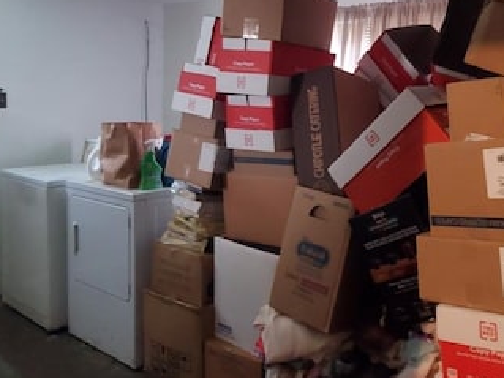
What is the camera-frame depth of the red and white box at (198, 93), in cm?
243.9
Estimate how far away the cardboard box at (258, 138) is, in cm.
220.5
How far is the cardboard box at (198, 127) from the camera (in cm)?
245.7
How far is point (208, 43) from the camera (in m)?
2.469
